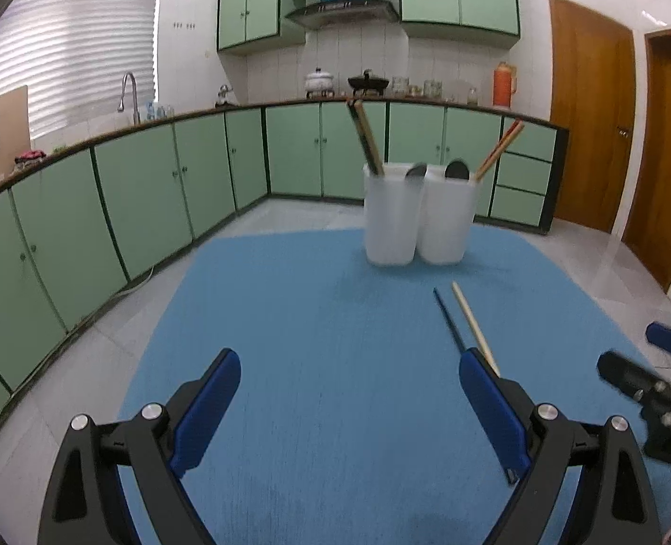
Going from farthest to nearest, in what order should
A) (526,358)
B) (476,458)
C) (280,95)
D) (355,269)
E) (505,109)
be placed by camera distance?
(280,95), (505,109), (355,269), (526,358), (476,458)

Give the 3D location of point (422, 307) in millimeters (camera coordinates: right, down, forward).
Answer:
(96, 39, 313)

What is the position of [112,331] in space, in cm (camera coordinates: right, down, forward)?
(-97.8, 25.1, 98.1)

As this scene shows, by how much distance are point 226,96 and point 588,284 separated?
3.001 meters

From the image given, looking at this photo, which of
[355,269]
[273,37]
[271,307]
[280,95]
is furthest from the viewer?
[280,95]

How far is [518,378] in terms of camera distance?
0.711 ft

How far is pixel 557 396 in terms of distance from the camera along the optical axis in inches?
7.45

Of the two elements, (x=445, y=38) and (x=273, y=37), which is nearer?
(x=445, y=38)

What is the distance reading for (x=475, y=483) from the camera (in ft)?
0.473

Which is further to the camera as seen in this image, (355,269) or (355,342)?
(355,269)

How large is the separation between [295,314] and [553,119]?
2531 mm

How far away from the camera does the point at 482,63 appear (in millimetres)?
1616

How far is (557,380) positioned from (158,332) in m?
0.424

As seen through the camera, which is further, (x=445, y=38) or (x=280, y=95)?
(x=280, y=95)

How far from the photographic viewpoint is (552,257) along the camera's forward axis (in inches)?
55.82

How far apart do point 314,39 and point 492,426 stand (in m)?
2.823

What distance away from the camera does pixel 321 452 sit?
179 mm

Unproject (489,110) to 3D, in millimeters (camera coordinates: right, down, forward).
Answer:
(928, -995, 1397)

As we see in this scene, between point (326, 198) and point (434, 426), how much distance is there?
6.836ft

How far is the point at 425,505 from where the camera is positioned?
0.137m

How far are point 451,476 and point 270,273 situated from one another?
314mm

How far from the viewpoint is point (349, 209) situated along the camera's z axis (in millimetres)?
2026

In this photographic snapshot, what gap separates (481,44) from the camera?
1.516m
